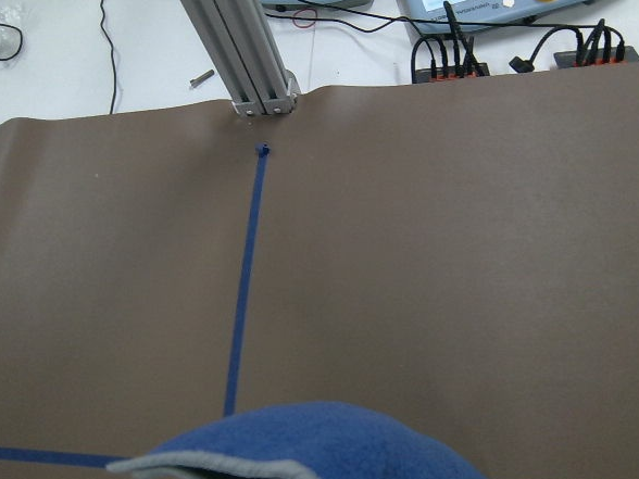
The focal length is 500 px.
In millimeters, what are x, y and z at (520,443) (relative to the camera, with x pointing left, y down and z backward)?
(-150, 153, -374)

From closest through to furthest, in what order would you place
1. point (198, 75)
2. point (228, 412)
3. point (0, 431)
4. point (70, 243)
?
point (228, 412) → point (0, 431) → point (70, 243) → point (198, 75)

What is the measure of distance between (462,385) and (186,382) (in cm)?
24.2

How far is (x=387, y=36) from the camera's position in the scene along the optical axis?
0.743 m

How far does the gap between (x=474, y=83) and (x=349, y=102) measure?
135mm

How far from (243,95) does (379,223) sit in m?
0.211

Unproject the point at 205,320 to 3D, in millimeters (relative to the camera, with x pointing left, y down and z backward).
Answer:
(108, 78, -481)

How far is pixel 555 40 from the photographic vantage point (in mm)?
653

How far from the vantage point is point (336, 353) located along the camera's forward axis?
0.438m

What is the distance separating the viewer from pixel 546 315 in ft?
1.352

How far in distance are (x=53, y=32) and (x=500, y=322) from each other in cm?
94.1

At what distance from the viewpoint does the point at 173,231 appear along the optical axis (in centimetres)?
53.7

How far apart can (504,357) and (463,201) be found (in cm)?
15.1

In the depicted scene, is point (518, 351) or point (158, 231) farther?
point (158, 231)

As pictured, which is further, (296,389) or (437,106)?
(437,106)

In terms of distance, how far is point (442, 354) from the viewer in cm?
41.7

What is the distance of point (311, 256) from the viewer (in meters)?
0.486

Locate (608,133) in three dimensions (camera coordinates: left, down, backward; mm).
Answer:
(-275, -101, -475)

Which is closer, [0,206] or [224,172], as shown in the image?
[224,172]

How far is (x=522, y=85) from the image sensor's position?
52.1cm

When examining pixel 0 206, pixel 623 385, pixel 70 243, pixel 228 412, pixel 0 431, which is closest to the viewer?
pixel 623 385

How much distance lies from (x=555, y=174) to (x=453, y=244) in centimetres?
11.9

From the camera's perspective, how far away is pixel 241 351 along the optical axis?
45.9 centimetres
